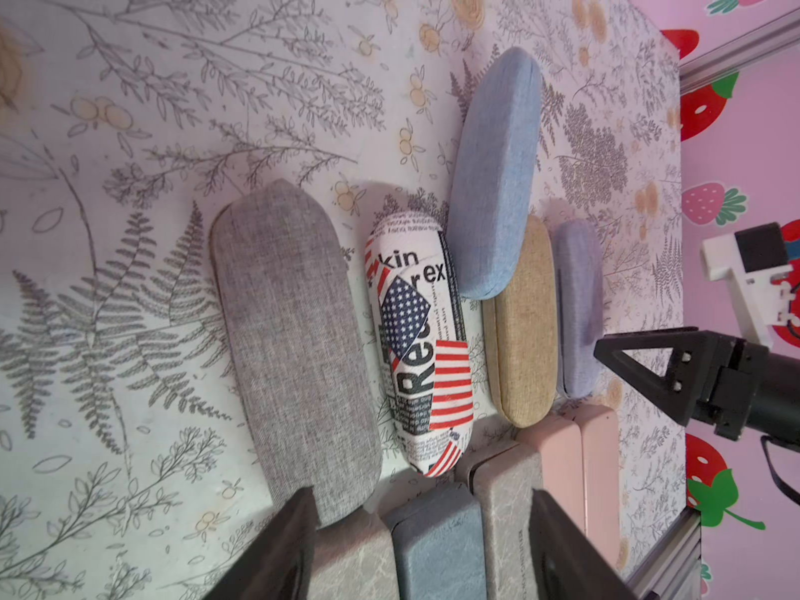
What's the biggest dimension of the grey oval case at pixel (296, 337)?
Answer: about 16.0 cm
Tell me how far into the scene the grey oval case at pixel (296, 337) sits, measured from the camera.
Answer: about 15.8 cm
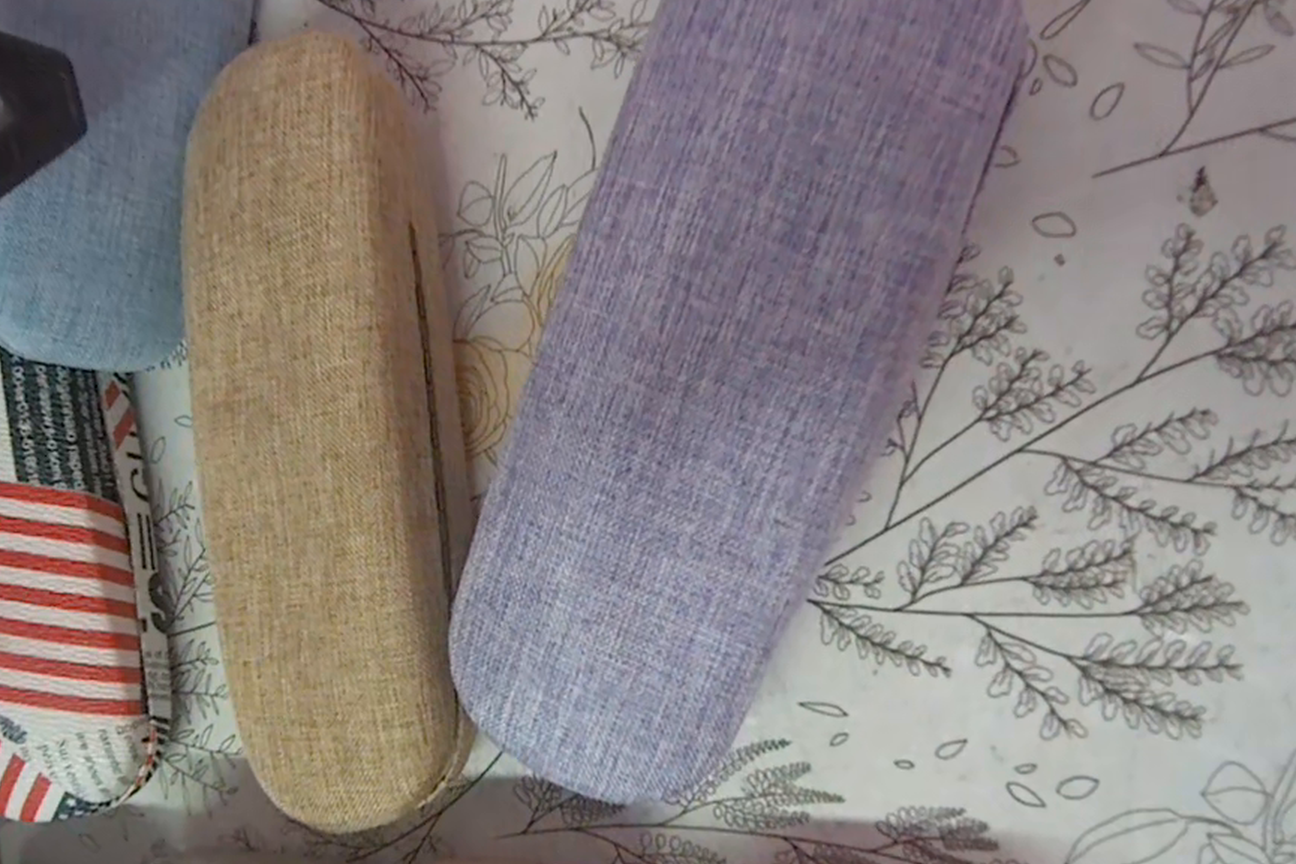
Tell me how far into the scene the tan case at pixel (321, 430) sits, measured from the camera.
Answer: about 21.3 cm
